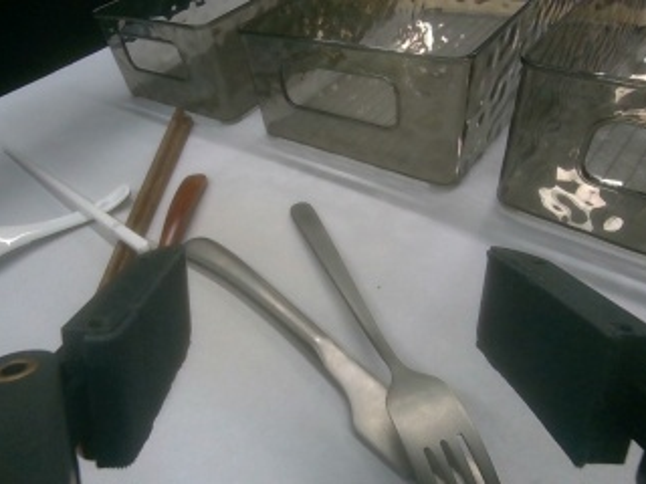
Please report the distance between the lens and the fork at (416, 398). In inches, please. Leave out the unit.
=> 5.9
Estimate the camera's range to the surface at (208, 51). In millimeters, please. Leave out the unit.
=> 304
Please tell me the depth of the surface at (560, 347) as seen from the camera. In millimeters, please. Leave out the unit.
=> 80
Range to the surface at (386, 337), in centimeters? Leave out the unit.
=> 19.5
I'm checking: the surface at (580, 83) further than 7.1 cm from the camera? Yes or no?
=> yes
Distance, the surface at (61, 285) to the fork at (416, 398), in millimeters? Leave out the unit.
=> 204
